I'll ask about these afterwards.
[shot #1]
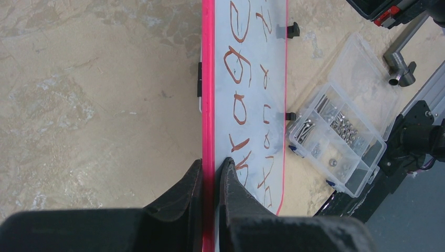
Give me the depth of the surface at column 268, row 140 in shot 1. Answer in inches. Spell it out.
eleven inches
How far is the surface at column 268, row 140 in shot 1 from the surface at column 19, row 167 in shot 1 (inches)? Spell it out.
thirteen inches
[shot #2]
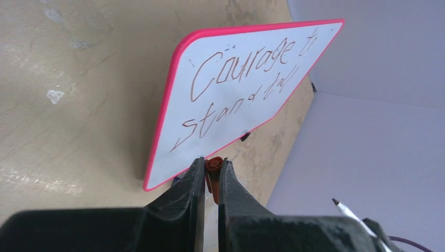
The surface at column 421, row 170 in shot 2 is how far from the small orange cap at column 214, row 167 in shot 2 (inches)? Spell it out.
thirty-three inches
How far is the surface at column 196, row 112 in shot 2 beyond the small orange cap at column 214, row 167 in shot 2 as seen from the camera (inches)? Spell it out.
six inches
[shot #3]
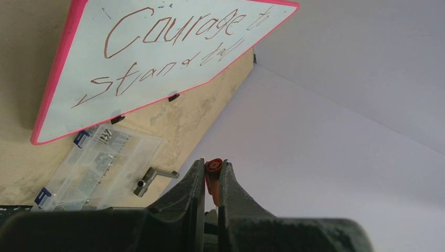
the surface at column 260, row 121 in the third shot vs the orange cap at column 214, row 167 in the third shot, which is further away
the surface at column 260, row 121 in the third shot
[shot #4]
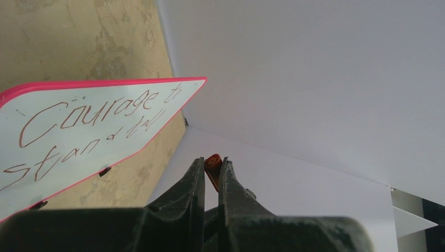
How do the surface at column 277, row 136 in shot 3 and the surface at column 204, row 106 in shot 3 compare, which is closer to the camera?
the surface at column 204, row 106 in shot 3
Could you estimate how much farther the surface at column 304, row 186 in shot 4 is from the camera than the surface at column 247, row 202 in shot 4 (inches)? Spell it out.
thirty-four inches
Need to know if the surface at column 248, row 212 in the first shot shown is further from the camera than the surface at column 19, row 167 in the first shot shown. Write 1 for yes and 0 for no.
0
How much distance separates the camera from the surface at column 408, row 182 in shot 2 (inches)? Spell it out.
twenty-eight inches
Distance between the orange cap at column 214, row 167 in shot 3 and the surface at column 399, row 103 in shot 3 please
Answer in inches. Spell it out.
thirty-two inches
